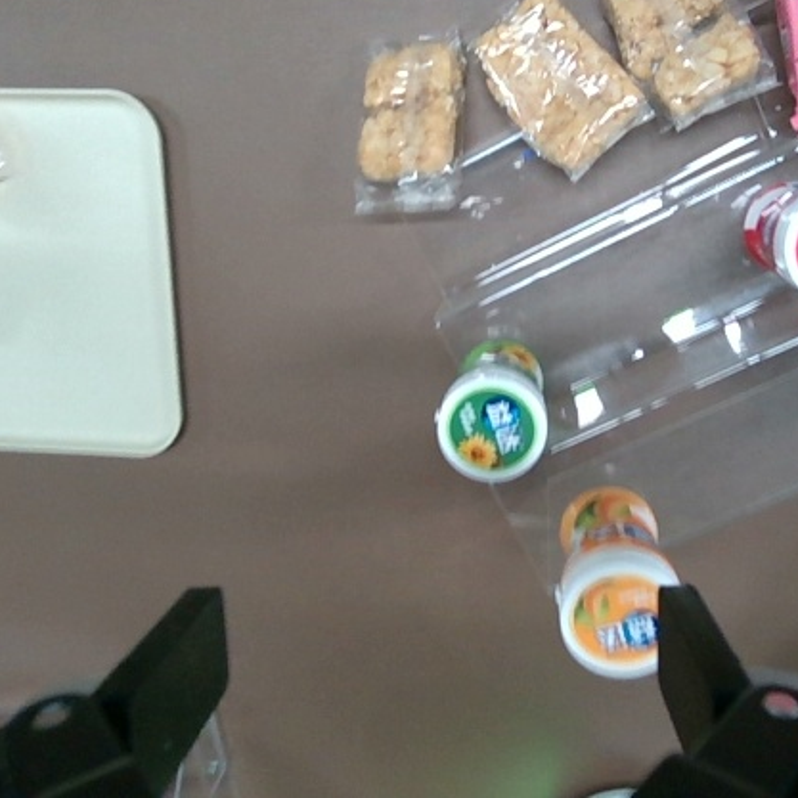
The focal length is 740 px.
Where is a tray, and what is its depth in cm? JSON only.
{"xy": [50, 358], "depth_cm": 55.9}
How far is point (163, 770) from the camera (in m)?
0.112
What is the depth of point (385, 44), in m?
0.494
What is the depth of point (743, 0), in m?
0.470
